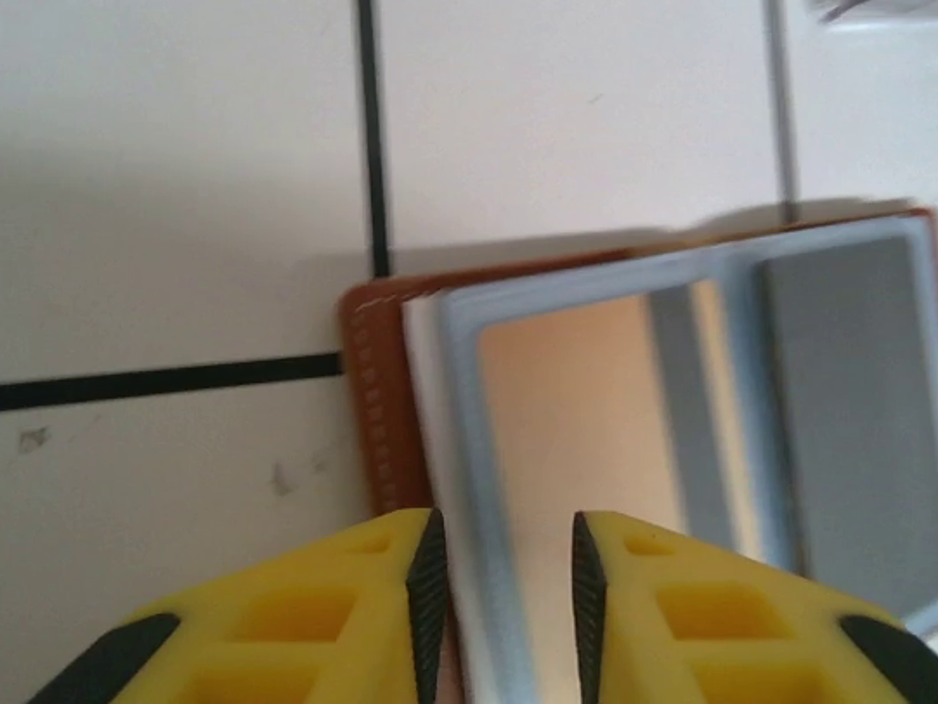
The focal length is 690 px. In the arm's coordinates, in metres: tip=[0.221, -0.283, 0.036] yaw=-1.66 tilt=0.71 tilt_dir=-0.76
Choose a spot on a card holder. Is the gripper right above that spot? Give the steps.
Card holder: pixel (711, 392)
Going straight down, the gripper lands at: (452, 510)
Offset right in the image ≈ 0.054 m
Offset up in the image ≈ 0.017 m
Image right, in the arm's axes = (cos(yaw), sin(yaw)) = (cos(-1.66), sin(-1.66)) = (-0.089, -0.996)
Image up, in the arm's axes = (-sin(yaw), cos(yaw)) = (0.996, -0.089)
Move = offset right * image right + offset up * image up = 0.054 * (-0.089, -0.996) + 0.017 * (0.996, -0.089) = (0.012, -0.055) m
Target = tip + move = (0.221, -0.283) + (0.012, -0.055) = (0.233, -0.338) m
Distance to move = sqrt(0.012^2 + (-0.055)^2) = 0.056 m
Lined up (within 0.02 m)? 0.056 >= 0.02, so no
